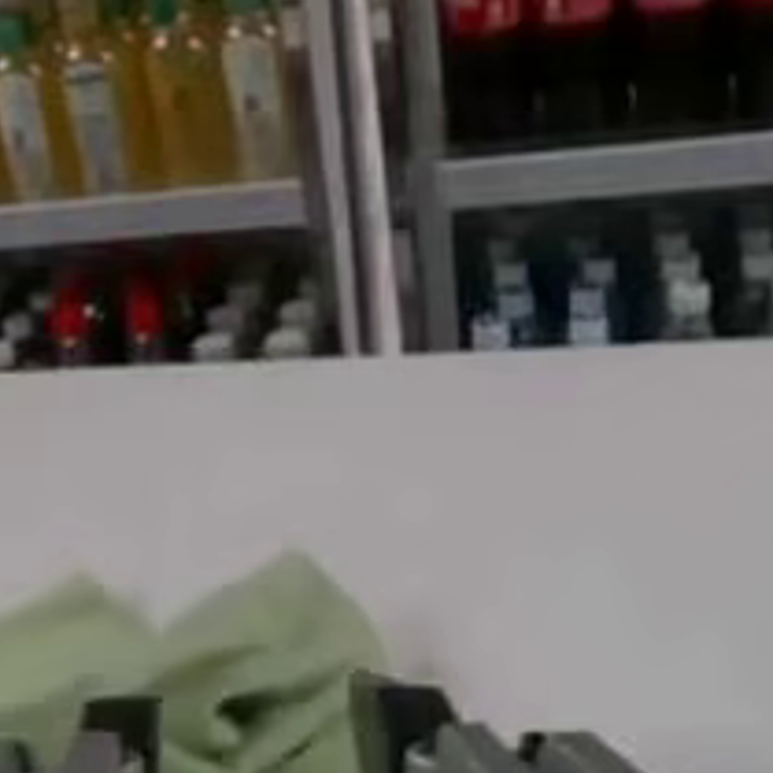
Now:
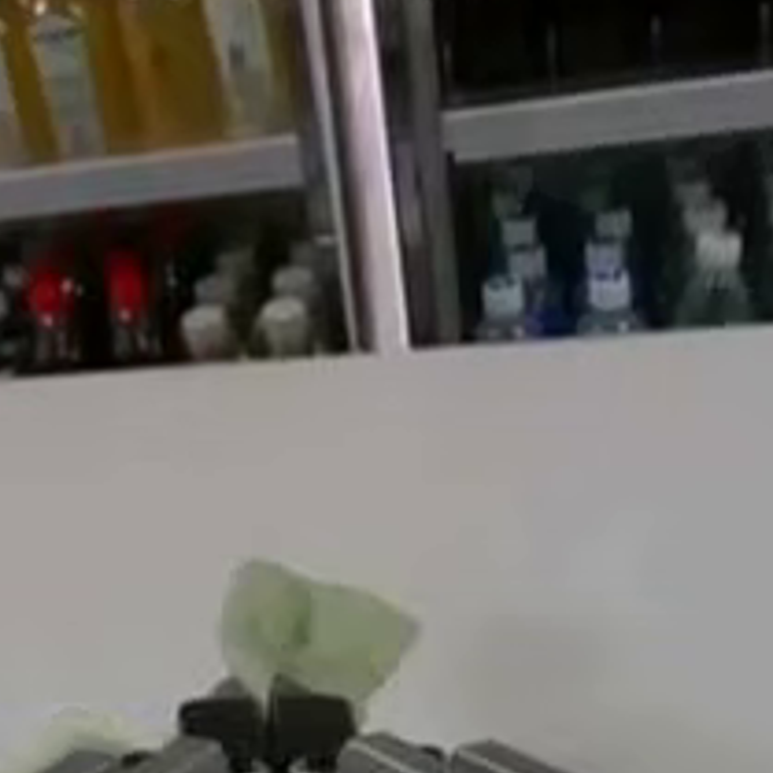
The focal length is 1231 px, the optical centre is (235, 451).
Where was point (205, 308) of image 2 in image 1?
[215, 335]
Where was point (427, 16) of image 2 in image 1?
[428, 74]
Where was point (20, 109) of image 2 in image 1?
[51, 146]
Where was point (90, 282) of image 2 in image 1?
[111, 308]
